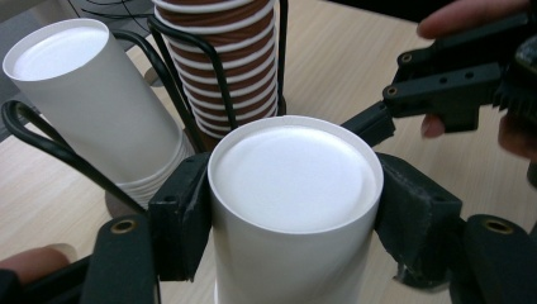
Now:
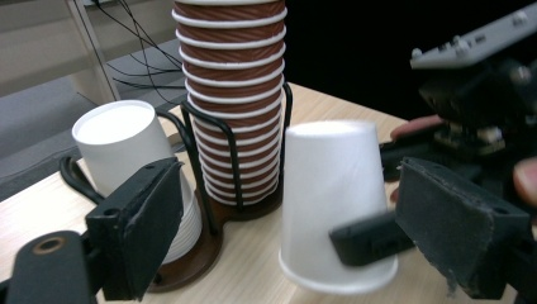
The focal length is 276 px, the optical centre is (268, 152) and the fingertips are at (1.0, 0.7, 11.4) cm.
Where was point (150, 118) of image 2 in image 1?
[104, 40]
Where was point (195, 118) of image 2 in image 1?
[169, 39]
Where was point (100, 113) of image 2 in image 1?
[41, 40]
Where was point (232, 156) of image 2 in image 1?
[220, 83]
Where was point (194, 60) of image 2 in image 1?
out of view
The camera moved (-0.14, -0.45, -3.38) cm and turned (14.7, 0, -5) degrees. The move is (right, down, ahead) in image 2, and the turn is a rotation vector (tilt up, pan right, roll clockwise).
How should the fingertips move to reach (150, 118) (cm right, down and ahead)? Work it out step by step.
Match in image 1: (104, 40)
Lens distortion: small
Corrected for the turn = (104, 40) rotated by (-14.7, 0, 5) degrees = (122, 104)
Disparity in x = 122 - 150 = -28 px
Pixels from centre = 122 - 268 = -146 px
Depth = (focal length * move right - pixels from centre * move ahead) / disparity = (276 * (-0.14) - (-146) * (-3.38)) / (-28) = (-38.64 - 493.48) / (-28) = -532.12 / (-28) = 19.0 cm
Right of the camera = (x - centre x) * depth / focal length = (150 - 268) * 19.0 / 276 = -8.1 cm
Down from the camera = (y - centre y) * depth / focal length = (118 - 152) * 19.0 / 276 = -2.3 cm
Offset = (right, down, depth) - fingertips = (-8.1, -2.3, 19.0) - (1.0, 0.7, 11.4) = (-9.1, -3.0, 7.6) cm
Would closing now pinch that exact spot? no
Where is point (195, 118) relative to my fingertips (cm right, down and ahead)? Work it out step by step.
Match in image 1: (169, 39)
Lens distortion: small
Corrected for the turn = (169, 39) rotated by (-14.7, 0, 5) degrees = (182, 108)
Disparity in x = 182 - 195 = -13 px
Pixels from centre = 182 - 268 = -86 px
Depth = (focal length * move right - pixels from centre * move ahead) / disparity = (276 * (-0.14) - (-86) * (-3.38)) / (-13) = (-38.64 - 290.68) / (-13) = -329.32 / (-13) = 25.3 cm
Right of the camera = (x - centre x) * depth / focal length = (195 - 268) * 25.3 / 276 = -6.7 cm
Down from the camera = (y - centre y) * depth / focal length = (118 - 152) * 25.3 / 276 = -3.1 cm
Offset = (right, down, depth) - fingertips = (-6.7, -3.1, 25.3) - (1.0, 0.7, 11.4) = (-7.7, -3.8, 13.9) cm
Would closing now pinch that exact spot? no
